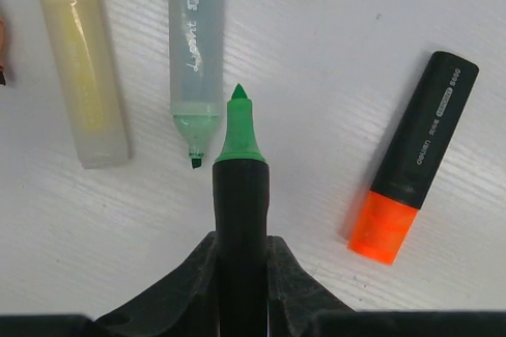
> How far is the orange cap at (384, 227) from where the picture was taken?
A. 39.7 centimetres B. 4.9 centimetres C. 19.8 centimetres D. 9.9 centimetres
C. 19.8 centimetres
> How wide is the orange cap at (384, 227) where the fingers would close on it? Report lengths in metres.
0.025 metres
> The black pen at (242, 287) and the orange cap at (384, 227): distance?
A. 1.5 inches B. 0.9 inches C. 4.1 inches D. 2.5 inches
C. 4.1 inches
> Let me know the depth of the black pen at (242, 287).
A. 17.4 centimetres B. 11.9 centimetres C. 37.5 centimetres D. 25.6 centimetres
B. 11.9 centimetres
